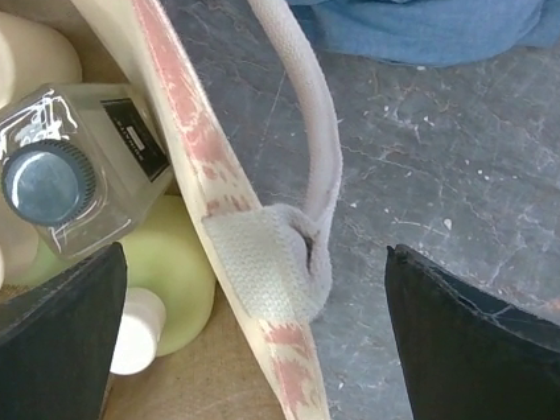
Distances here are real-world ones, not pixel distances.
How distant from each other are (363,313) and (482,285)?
0.099m

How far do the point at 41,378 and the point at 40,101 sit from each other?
15.5 cm

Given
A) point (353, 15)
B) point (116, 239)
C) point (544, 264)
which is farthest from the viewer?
point (544, 264)

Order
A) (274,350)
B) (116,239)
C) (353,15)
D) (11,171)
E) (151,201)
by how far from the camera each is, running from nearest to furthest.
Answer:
(274,350), (11,171), (116,239), (151,201), (353,15)

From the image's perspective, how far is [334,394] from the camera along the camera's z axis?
44.0cm

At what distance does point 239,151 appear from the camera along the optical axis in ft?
1.266

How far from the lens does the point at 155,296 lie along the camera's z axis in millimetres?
262

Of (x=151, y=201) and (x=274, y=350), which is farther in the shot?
(x=151, y=201)

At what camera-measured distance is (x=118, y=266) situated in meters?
0.142

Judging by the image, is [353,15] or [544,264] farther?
[544,264]

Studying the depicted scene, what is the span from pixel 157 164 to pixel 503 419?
254 millimetres

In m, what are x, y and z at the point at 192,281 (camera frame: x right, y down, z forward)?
(-0.048, 0.039, 0.282)

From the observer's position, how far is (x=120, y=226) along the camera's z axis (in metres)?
0.225

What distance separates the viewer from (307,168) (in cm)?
39.2

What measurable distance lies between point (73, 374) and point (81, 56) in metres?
0.309

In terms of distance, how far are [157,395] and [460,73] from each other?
11.95 inches

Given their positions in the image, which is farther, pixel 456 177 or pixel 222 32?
pixel 456 177

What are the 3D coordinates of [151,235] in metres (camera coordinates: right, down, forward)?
(-0.069, 0.014, 0.272)

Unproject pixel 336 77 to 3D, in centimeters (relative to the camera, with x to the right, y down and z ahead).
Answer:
(4.1, -9.7, 37.8)

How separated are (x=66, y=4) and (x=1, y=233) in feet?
0.692

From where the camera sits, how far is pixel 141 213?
0.234 meters

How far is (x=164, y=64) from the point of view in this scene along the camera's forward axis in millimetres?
149

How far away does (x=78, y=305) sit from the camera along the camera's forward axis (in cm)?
10.9
